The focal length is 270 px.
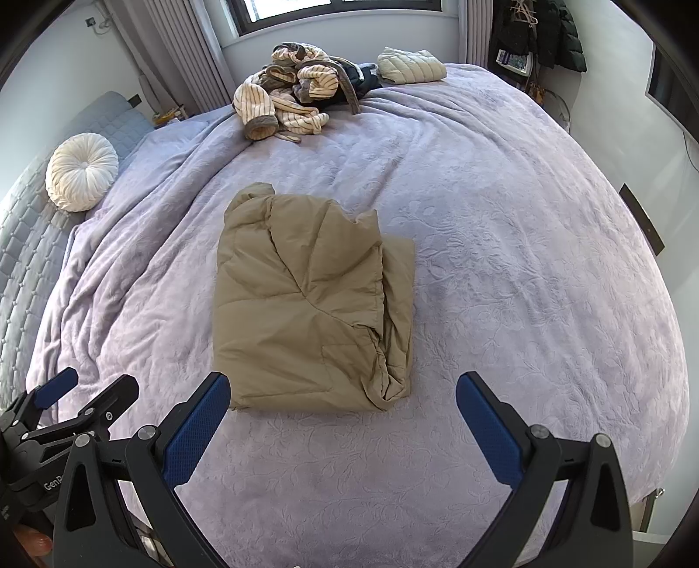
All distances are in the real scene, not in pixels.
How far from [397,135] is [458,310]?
0.539m

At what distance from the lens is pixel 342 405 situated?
29.7cm

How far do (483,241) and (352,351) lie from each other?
1.068 ft

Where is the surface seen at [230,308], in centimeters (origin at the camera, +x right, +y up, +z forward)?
(-15.8, -1.6, 35.2)

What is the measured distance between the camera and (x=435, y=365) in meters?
0.369

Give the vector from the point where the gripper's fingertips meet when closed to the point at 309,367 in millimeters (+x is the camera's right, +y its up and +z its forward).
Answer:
(-42, -47, 184)

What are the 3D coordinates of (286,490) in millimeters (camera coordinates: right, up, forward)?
(-82, -278, 309)

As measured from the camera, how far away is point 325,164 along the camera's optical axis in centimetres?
64.3

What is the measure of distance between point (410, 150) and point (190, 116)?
187.1 cm

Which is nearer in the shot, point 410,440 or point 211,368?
point 410,440

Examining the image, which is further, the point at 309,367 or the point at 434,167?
the point at 434,167

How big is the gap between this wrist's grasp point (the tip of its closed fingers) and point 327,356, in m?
0.197

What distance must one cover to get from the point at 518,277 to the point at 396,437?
1.089ft

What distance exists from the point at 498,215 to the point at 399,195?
0.213m

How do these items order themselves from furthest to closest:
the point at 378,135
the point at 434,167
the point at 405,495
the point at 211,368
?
1. the point at 378,135
2. the point at 434,167
3. the point at 211,368
4. the point at 405,495

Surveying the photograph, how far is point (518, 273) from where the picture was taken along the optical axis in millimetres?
403

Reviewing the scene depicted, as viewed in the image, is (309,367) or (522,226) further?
(522,226)

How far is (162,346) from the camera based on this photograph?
0.473m

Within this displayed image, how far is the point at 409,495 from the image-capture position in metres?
0.281

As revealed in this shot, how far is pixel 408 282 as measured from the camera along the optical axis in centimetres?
37.2

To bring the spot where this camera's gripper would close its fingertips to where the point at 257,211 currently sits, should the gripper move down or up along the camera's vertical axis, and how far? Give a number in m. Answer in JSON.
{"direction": "up", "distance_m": 0.184}

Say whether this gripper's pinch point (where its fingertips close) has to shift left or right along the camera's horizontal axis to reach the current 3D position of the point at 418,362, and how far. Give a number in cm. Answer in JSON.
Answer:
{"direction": "right", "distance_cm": 10.9}

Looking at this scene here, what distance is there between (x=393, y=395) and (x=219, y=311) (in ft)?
0.852

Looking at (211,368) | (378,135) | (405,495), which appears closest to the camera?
(405,495)

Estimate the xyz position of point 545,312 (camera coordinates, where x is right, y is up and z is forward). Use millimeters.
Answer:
(340, -26, 362)

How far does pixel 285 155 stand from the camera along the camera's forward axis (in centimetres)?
70.7

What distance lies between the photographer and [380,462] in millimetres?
313
